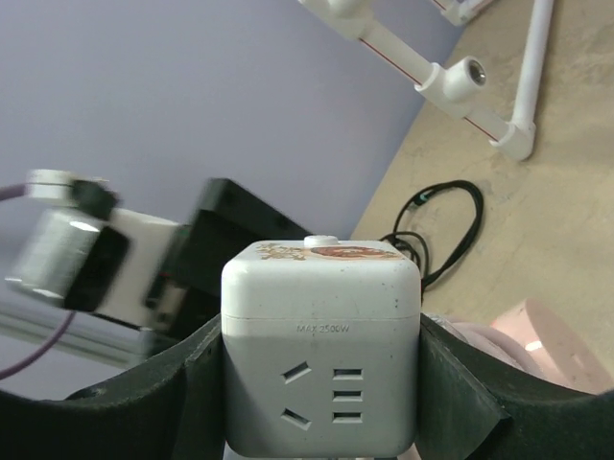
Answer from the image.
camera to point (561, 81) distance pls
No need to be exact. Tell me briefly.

50 cm from the camera.

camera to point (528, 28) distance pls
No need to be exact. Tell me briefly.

60 cm from the camera.

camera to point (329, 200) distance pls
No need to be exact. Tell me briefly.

81 cm from the camera.

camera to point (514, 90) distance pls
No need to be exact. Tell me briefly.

57 cm from the camera.

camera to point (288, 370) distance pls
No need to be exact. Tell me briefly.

11 cm from the camera.

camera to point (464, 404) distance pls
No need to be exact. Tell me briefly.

7 cm from the camera.

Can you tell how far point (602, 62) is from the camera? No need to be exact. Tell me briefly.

46 cm or so.

